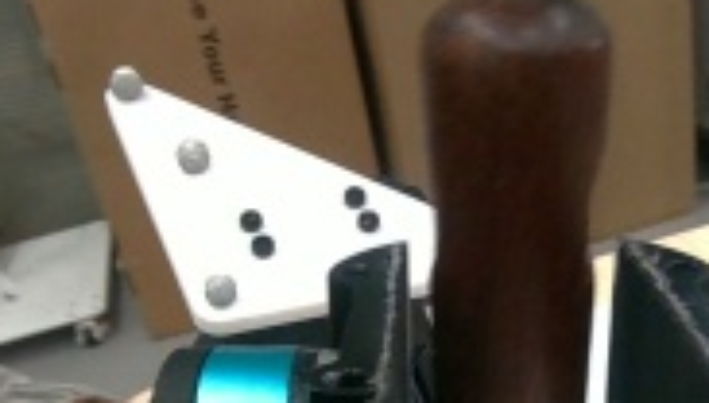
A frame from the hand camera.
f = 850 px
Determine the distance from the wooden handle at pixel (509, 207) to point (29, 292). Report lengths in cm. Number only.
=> 245.2
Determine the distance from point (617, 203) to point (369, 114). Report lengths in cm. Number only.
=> 66.1
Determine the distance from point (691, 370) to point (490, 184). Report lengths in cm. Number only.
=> 2.7
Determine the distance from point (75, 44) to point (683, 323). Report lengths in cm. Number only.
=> 185.1
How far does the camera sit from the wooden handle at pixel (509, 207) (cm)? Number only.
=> 8.4
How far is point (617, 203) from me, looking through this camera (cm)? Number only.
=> 208.9
